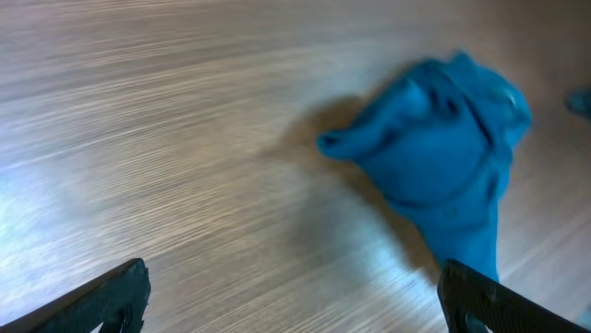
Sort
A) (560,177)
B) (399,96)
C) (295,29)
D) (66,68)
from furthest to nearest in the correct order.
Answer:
1. (560,177)
2. (295,29)
3. (399,96)
4. (66,68)

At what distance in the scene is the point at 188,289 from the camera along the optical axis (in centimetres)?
27.3

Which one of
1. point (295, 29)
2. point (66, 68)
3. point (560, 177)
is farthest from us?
point (560, 177)

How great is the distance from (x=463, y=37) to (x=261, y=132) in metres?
0.331

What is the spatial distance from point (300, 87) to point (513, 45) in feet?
1.267

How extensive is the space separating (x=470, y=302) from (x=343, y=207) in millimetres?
262

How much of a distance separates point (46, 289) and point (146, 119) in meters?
0.152

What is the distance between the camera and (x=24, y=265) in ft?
0.738

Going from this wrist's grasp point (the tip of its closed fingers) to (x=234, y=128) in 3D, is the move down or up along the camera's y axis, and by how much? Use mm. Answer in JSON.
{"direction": "up", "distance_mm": 71}

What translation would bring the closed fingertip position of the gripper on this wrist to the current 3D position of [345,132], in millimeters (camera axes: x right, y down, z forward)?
(47, -65, 182)

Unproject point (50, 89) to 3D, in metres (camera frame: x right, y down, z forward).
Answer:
(-0.191, -0.060, 0.230)

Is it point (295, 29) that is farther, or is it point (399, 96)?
point (295, 29)

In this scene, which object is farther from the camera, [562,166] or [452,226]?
[562,166]

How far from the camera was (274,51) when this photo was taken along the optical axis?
0.305 meters

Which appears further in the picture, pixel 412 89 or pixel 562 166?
pixel 562 166

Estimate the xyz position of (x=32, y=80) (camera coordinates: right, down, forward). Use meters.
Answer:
(-0.201, -0.066, 0.226)

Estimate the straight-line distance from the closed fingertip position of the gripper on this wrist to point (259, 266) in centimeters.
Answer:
21.8

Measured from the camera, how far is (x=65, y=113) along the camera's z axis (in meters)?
0.234

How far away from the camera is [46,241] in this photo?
230 mm

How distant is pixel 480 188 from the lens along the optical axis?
0.298 m

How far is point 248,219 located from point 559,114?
1.896 feet

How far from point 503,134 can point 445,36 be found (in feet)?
0.547

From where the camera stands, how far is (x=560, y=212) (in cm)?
52.9

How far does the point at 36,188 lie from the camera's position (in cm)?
22.7

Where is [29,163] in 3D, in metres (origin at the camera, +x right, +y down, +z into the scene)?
(-0.203, -0.003, 0.225)

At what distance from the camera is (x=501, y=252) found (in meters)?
0.461

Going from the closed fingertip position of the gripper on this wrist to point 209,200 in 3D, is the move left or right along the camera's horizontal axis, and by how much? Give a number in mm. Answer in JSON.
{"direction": "left", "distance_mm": 80}
